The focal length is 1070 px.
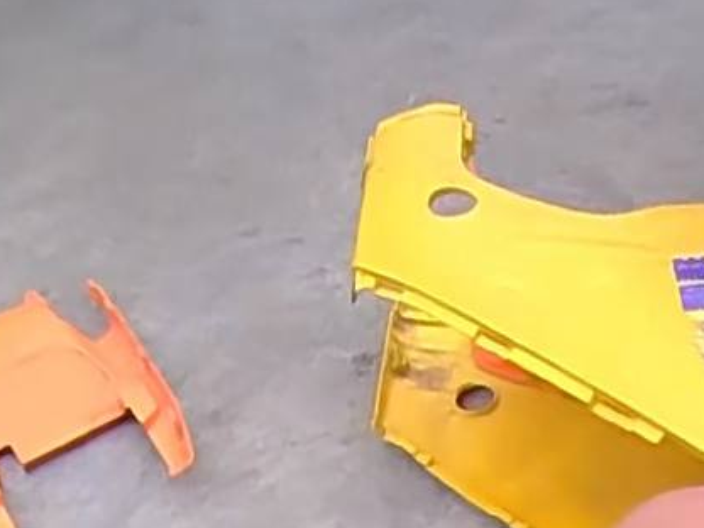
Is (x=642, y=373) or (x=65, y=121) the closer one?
(x=642, y=373)

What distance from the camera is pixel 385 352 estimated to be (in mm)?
1169

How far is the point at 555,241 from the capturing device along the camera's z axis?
0.878 meters

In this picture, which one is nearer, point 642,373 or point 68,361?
point 642,373

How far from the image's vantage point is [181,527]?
41.39 inches

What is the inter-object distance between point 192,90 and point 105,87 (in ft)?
0.404

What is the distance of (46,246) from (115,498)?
0.488m

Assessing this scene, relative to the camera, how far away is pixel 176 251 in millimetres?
1388

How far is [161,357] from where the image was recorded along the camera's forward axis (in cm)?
124.5

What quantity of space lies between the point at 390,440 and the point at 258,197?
1.903ft

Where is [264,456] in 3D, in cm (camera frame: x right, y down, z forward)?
(-9.0, 19.8, 111.0)

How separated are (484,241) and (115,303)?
0.600 meters

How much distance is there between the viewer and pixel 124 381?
3.892ft

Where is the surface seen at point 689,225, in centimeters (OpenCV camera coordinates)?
(27.9, -3.1, 87.6)

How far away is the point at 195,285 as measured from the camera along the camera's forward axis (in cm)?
132.9

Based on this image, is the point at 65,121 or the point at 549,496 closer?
the point at 549,496

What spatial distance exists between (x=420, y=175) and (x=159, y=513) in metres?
0.425

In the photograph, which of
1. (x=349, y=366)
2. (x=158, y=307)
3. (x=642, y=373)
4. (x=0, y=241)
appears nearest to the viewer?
(x=642, y=373)

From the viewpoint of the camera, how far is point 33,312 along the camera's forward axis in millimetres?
1262

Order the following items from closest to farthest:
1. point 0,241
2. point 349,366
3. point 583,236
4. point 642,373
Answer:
point 642,373 < point 583,236 < point 349,366 < point 0,241

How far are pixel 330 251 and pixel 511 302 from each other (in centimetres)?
56.2

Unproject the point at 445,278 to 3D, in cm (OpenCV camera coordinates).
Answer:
(7.5, 1.2, 85.7)

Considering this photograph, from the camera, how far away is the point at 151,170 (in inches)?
61.41
